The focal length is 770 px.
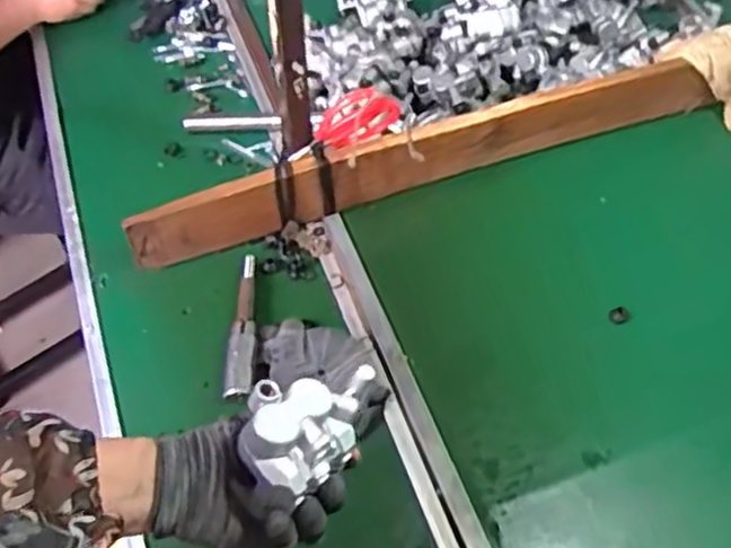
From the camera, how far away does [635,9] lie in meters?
1.085

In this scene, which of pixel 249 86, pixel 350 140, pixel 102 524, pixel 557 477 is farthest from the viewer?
pixel 249 86

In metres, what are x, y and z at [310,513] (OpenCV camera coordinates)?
(-0.034, 0.150, 0.480)

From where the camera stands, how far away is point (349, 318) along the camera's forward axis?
2.714 ft

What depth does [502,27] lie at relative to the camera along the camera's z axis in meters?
1.021

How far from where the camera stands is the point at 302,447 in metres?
0.484

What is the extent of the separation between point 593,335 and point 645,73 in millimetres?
315

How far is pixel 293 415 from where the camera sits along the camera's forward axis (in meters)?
0.482

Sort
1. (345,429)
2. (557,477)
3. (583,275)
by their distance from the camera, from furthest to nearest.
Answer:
1. (583,275)
2. (557,477)
3. (345,429)

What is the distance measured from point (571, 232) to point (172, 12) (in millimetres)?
658

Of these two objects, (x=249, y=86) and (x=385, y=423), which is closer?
(x=385, y=423)

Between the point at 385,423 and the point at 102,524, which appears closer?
the point at 102,524

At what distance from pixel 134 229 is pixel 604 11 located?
0.713 m

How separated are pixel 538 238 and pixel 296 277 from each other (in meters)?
0.300

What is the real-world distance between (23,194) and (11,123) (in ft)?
0.343

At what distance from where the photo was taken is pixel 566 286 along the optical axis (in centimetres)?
90.8

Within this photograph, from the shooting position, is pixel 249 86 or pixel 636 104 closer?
pixel 636 104

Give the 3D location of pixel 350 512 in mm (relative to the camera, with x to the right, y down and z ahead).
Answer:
(-14, 226, 729)

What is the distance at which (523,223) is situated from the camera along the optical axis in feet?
3.072

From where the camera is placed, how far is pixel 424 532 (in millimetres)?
710

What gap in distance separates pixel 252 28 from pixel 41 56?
0.302 m

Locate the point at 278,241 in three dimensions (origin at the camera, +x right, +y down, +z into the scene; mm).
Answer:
(-101, -37, 885)

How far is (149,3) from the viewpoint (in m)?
1.151
